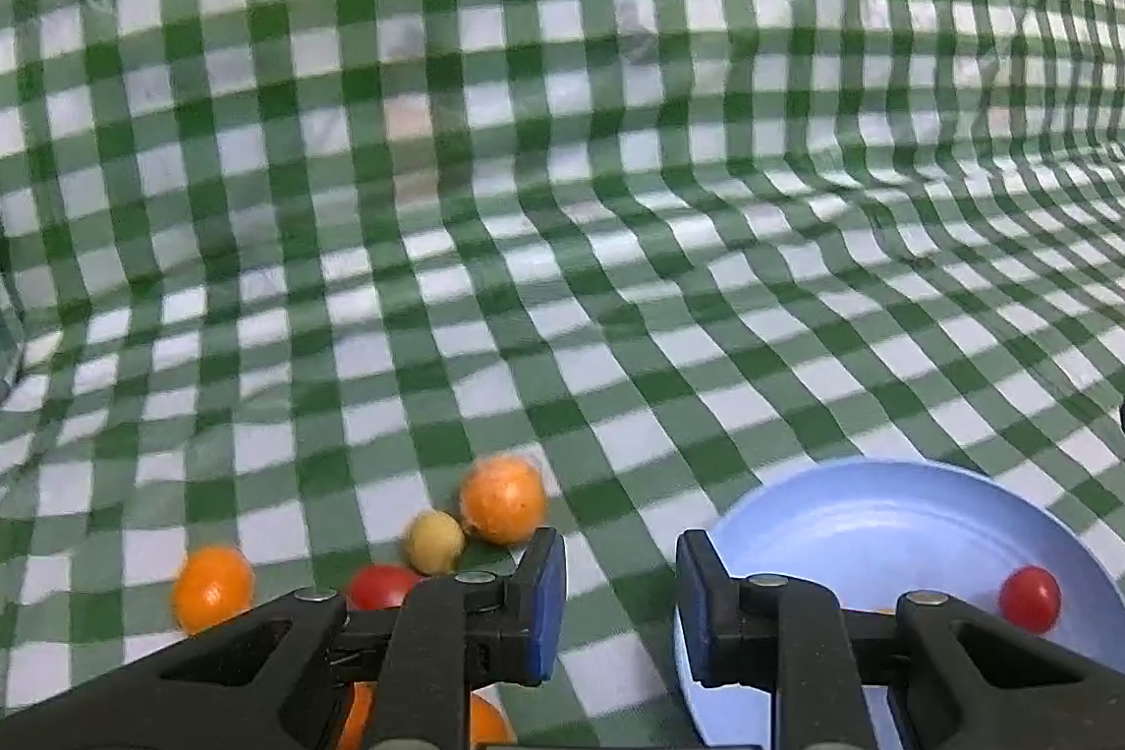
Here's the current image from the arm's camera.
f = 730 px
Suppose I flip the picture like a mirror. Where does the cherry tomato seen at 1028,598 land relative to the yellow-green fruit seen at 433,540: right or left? left
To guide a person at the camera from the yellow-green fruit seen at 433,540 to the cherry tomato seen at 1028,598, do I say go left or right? right
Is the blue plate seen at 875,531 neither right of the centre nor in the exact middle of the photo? no
